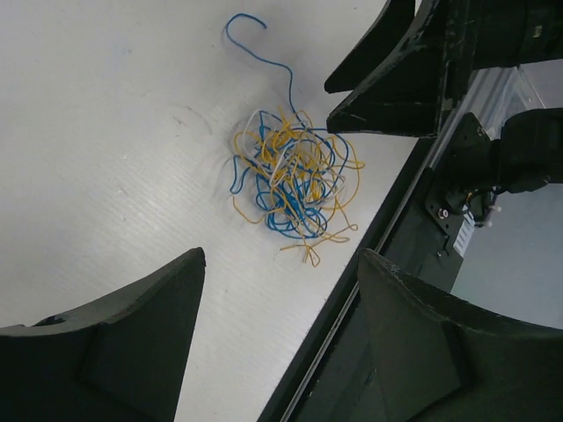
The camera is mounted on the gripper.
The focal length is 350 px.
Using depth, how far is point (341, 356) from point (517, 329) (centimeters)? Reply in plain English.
roughly 33.6 cm
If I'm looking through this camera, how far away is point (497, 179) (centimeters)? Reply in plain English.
Maybe 43.3 cm.
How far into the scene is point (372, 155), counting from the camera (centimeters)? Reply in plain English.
It's roughly 42.7 cm from the lens.
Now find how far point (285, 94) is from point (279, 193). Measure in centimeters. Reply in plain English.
Estimated: 10.9 cm.
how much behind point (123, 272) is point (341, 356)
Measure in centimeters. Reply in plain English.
Roughly 10.0 cm.
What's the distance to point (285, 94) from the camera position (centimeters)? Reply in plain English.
I'd estimate 36.7 cm.
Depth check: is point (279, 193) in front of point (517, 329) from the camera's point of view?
no
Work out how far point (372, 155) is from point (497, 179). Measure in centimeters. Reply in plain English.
Roughly 16.4 cm.
